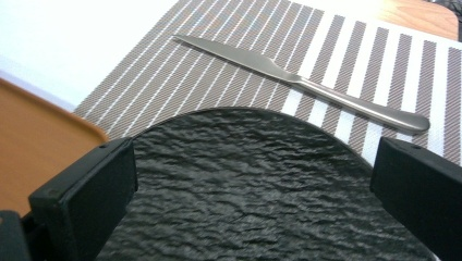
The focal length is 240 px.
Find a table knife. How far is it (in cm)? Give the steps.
Pixel: (305, 82)
Edge pixels: (177, 34), (427, 129)
Span in pixels = sqrt((427 - 177)^2 + (129 - 34)^2) = 267 px
Actual span: about 22.9 cm
Depth = focal length * actual span / span in pixels = 240 * 22.9 / 267 = 20.6 cm
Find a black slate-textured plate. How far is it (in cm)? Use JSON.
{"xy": [262, 184], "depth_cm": 15.1}
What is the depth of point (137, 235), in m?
0.134
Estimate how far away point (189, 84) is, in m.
0.206
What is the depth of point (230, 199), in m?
0.147
